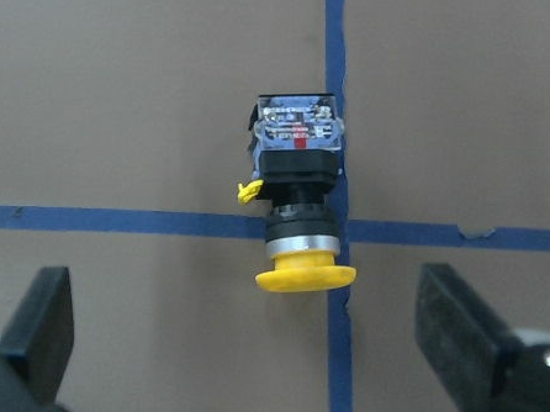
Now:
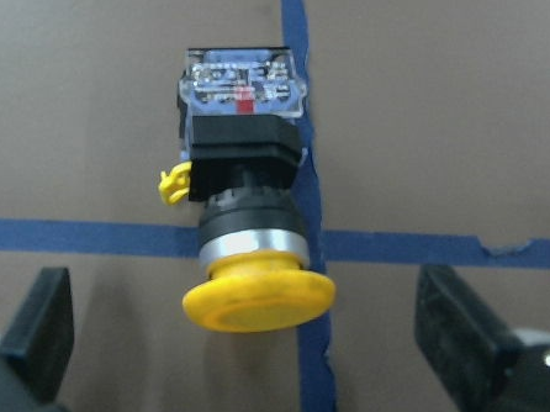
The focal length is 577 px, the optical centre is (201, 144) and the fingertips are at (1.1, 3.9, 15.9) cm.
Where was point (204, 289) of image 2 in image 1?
[272, 273]
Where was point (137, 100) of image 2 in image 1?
[216, 117]
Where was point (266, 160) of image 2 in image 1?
[314, 183]
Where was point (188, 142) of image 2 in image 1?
[258, 165]
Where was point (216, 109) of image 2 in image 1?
[280, 144]
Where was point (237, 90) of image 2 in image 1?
[295, 130]
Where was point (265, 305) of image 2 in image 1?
[311, 284]
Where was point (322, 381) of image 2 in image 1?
[342, 323]
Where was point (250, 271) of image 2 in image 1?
[303, 263]
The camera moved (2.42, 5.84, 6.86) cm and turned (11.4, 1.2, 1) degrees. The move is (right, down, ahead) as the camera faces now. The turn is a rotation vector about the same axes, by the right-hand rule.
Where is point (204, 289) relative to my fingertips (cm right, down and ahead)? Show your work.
Match in image 1: (272, 273)
Lens distortion: small
Corrected for the turn = (272, 273) rotated by (-11.4, -1.2, -1) degrees = (268, 399)
Disparity in y = 399 - 289 = 110 px
Pixels from centre = 399 - 144 = 255 px
Depth = (focal length × move down - pixels from centre × move ahead) / disparity = (577 × 5.84 - 255 × 6.86) / 110 = (3369.68 - 1749.3) / 110 = 1620.38 / 110 = 14.7 cm
Right of the camera = (x - centre x) × depth / focal length = (204 - 201) × 14.7 / 577 = 0.1 cm
Down from the camera = (y - centre y) × depth / focal length = (289 - 144) × 14.7 / 577 = 3.7 cm
Offset = (right, down, depth) - fingertips = (0.1, 3.7, 14.7) - (1.1, 3.9, 15.9) = (-1.0, -0.2, -1.2) cm
If I closed now, would that point be between the fingertips? yes
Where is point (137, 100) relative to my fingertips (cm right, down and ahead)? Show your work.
Match in image 1: (216, 117)
Lens distortion: small
Corrected for the turn = (216, 117) rotated by (-11.4, -1.2, -1) degrees = (205, 232)
Disparity in y = 232 - 100 = 132 px
Pixels from centre = 232 - 144 = 88 px
Depth = (focal length × move down - pixels from centre × move ahead) / disparity = (577 × 5.84 - 88 × 6.86) / 132 = (3369.68 - 603.68) / 132 = 2766 / 132 = 21.0 cm
Right of the camera = (x - centre x) × depth / focal length = (137 - 201) × 21.0 / 577 = -2.3 cm
Down from the camera = (y - centre y) × depth / focal length = (100 - 144) × 21.0 / 577 = -1.6 cm
Offset = (right, down, depth) - fingertips = (-2.3, -1.6, 21.0) - (1.1, 3.9, 15.9) = (-3.4, -5.5, 5.1) cm
If I closed now, would that point be between the fingertips? no
